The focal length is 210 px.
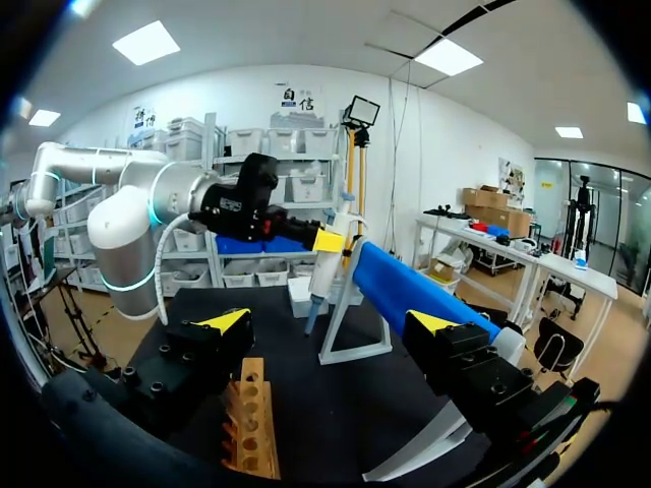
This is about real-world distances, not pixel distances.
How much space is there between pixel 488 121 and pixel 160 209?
4.568 metres

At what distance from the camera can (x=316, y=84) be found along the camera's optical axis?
204.3 cm

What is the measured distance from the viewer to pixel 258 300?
0.645m

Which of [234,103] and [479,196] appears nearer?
[234,103]

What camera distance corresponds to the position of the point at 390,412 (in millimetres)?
269

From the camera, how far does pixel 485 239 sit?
1.470 m

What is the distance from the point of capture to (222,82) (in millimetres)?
1778

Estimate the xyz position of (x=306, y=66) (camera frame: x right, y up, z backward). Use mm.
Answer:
(-278, 2046, -1949)

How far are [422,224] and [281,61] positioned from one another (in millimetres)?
2543

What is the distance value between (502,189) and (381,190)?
2.803 m

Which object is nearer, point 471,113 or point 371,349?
point 371,349

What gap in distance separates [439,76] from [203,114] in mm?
2917

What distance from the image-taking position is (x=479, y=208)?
263.2cm

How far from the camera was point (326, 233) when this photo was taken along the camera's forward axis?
0.254 m

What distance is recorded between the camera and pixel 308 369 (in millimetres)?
382

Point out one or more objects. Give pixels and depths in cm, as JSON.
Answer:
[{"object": "blue stand", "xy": [402, 290], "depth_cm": 22.3}]

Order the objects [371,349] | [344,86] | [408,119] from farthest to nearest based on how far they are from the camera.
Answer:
[408,119] → [344,86] → [371,349]

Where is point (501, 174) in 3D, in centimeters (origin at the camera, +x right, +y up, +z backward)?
(333.8, 123.6, -303.5)
